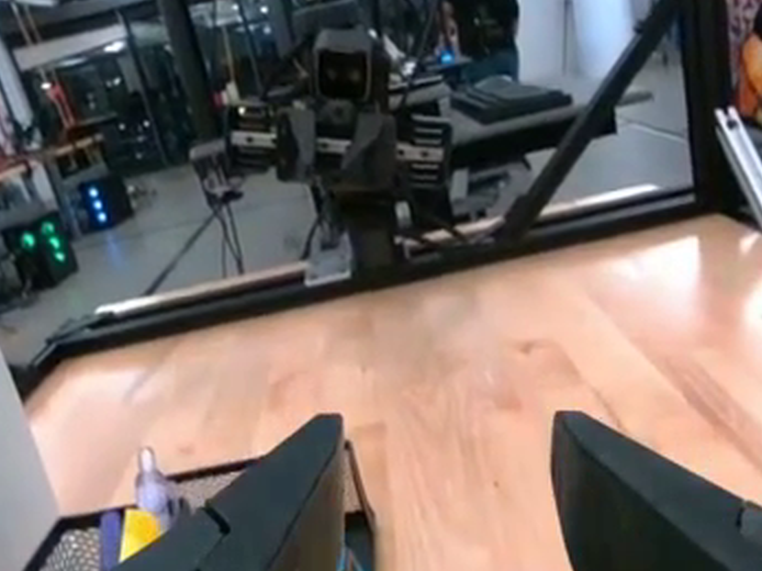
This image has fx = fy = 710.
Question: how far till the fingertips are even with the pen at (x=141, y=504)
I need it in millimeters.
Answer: about 121 millimeters

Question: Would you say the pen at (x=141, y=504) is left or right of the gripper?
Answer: left

